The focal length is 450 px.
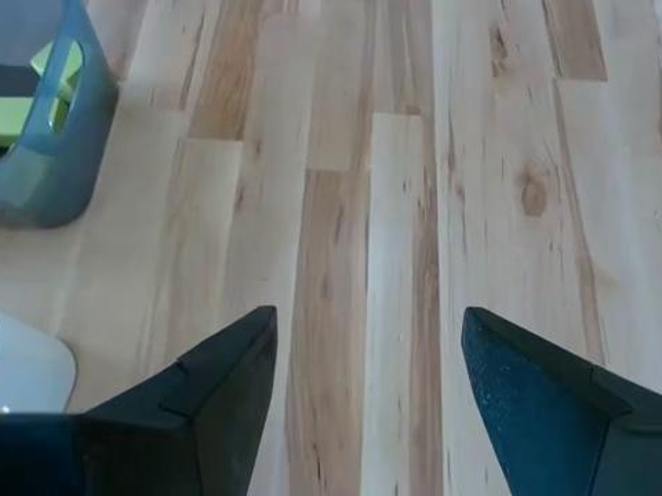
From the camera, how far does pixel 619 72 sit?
0.339 m

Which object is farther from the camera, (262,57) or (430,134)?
(262,57)

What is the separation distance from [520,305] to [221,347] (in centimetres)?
23.7

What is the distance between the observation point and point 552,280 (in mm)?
280

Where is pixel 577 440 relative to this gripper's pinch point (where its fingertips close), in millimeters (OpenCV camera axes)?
(25, 9, -44)

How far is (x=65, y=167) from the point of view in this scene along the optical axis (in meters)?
0.258

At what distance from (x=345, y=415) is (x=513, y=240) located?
154mm

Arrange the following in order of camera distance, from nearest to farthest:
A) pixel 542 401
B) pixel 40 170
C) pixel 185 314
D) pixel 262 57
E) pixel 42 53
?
pixel 542 401, pixel 40 170, pixel 185 314, pixel 42 53, pixel 262 57

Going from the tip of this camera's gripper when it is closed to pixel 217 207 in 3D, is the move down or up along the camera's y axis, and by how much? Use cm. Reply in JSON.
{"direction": "up", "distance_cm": 4.7}

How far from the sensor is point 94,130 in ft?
0.943

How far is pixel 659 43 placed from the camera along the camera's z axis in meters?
0.350

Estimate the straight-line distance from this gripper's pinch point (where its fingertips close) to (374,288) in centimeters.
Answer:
16.7

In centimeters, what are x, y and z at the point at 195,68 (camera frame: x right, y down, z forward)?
(-10.0, -13.3, 33.1)

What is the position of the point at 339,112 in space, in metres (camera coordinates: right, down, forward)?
(0.006, -0.097, 0.320)

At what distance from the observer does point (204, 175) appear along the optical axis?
300 mm

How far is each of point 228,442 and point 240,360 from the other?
1.3 centimetres

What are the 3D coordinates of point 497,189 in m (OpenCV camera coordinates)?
(0.113, -0.040, 0.301)

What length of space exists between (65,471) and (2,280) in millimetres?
296

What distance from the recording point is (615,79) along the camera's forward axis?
0.337 m

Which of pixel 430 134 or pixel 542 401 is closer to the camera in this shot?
pixel 542 401

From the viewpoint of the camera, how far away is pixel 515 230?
0.291 meters

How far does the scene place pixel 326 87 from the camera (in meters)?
0.328

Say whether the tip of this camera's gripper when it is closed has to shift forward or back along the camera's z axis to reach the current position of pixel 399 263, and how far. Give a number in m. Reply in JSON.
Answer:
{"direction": "forward", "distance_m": 0.172}

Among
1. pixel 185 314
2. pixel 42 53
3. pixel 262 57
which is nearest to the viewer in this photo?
pixel 185 314

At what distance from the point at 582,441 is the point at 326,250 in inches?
8.85

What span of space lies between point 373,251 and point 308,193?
0.191 feet
